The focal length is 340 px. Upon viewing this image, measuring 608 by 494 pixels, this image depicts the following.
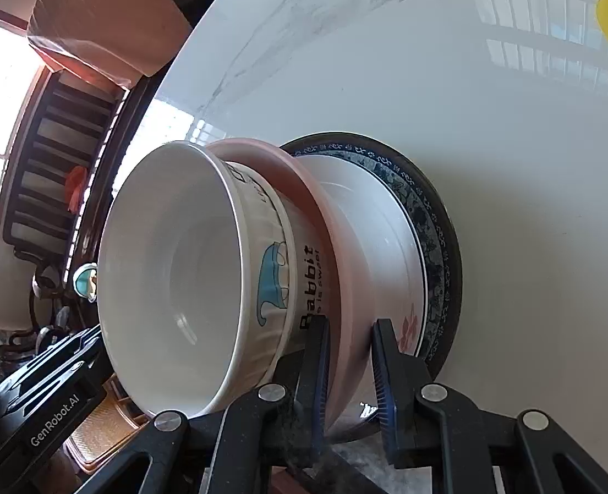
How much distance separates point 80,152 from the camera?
213.9 cm

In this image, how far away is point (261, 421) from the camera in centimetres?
6.9

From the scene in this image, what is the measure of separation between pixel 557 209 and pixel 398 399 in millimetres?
152

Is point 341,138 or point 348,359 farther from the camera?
point 341,138

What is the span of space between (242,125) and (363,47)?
14.1 centimetres

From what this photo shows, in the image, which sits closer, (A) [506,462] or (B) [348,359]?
(A) [506,462]

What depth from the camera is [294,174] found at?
0.411ft

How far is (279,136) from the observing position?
0.29 metres

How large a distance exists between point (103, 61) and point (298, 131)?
6.723ft

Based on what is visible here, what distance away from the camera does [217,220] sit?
16.0 centimetres

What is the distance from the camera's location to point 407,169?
6.68 inches

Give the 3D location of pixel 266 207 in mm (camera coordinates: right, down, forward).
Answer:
(-12, -13, 110)

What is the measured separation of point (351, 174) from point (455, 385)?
0.14m

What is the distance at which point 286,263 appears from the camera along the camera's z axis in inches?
4.22

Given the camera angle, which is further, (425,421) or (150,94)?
(150,94)

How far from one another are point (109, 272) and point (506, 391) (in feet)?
0.74

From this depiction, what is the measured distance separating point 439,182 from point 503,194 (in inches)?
1.64

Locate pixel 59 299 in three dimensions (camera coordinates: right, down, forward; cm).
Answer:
(-174.7, 37.1, 192.2)

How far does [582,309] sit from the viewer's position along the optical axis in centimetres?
13.4

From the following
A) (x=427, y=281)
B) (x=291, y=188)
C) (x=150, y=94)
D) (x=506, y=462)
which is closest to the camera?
(x=506, y=462)

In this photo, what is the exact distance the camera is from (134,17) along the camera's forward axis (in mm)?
1448

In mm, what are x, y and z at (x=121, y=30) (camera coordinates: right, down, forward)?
(-1098, -1219, 1451)

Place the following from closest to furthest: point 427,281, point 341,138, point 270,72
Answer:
point 427,281 < point 341,138 < point 270,72
